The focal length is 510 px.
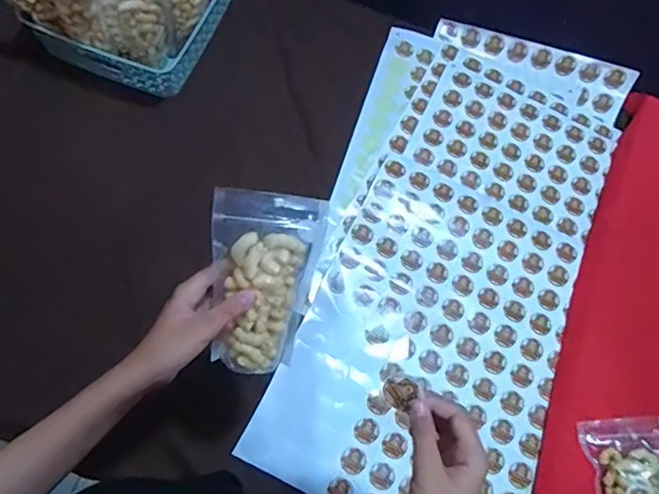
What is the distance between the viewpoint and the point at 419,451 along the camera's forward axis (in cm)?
38.4

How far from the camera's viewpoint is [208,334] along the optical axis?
0.421 m

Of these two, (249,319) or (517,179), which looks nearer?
(249,319)

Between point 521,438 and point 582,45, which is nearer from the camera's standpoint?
point 521,438

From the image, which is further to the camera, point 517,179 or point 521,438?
point 517,179

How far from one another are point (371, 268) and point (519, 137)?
321mm

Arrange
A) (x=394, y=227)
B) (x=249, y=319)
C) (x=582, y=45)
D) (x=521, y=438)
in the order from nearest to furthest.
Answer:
1. (x=249, y=319)
2. (x=521, y=438)
3. (x=394, y=227)
4. (x=582, y=45)

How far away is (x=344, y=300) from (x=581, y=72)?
0.526 metres

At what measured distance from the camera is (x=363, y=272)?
699 millimetres

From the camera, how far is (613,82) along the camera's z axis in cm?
81.8

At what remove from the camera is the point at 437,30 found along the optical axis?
0.846 metres

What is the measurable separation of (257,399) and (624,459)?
44.9 cm

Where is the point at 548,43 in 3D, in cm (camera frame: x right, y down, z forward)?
(34.5, -32.0, 82.5)

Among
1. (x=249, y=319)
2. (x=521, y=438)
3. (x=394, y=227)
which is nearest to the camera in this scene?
(x=249, y=319)

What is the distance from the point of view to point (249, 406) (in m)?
0.627

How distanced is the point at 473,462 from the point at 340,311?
331 mm

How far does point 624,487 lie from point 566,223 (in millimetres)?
354

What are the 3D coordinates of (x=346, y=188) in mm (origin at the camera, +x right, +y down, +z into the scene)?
(24, -82, 732)

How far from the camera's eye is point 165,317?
44.0cm

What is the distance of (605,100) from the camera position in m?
0.833

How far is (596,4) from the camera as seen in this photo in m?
0.754

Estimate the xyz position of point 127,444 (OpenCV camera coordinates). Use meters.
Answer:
(-0.247, 0.242, 0.617)

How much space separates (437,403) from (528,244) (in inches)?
15.88
